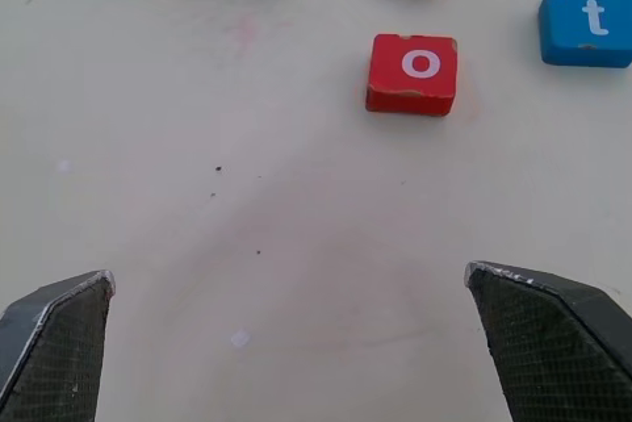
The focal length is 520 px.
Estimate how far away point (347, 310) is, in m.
0.16
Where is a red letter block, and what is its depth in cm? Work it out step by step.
Pixel: (411, 69)
Edges: (369, 71), (455, 77)
Size in pixels = √((455 - 369)² + (77 - 71)²) = 86 px
Actual size ≈ 3.0 cm
Distance from the camera = focal length · actual size / size in pixels = 520 · 3.0 / 86 = 18.1 cm
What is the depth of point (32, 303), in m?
0.08
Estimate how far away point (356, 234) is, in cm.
16.8
